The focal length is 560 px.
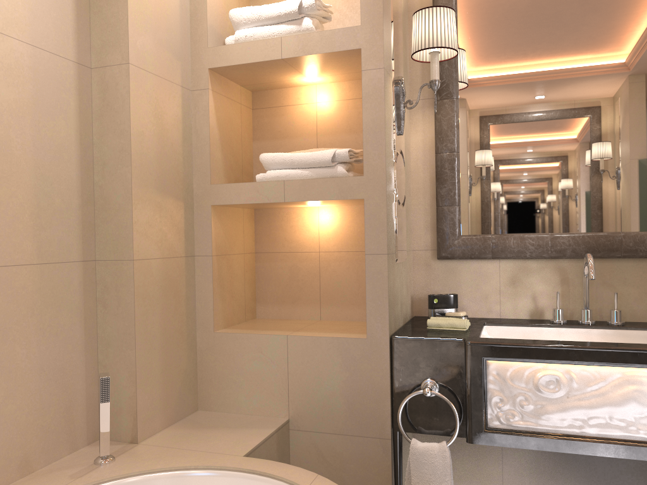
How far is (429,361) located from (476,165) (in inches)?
34.0

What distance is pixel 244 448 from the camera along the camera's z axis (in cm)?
177

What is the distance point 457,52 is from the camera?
2.06m

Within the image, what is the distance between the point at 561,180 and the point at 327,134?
957 millimetres

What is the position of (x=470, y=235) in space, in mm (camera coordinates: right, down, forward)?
(603, -30, 2301)

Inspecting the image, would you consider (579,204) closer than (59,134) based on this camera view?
No

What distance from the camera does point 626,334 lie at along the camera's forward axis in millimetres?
2022

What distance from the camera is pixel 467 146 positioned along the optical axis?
7.55 ft

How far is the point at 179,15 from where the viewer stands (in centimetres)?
210

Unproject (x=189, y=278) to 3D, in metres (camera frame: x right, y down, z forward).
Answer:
(-0.51, 0.14, 2.13)

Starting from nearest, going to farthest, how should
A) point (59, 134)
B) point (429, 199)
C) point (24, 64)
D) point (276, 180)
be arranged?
point (24, 64), point (59, 134), point (276, 180), point (429, 199)

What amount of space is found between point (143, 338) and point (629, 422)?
5.06ft

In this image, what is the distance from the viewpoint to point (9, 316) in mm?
1547

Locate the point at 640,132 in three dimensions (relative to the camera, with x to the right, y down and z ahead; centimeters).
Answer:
(119, -41, 210)

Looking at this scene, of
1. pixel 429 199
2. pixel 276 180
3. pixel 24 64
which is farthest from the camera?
pixel 429 199

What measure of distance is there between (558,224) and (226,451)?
1488mm

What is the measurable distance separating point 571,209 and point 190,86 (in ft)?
5.09

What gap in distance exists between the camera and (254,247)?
2.50m

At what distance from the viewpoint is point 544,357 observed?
1727 mm

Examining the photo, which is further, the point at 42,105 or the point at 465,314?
the point at 465,314

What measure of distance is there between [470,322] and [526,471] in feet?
2.04

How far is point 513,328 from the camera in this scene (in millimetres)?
2145

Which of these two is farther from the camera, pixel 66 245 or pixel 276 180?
pixel 276 180
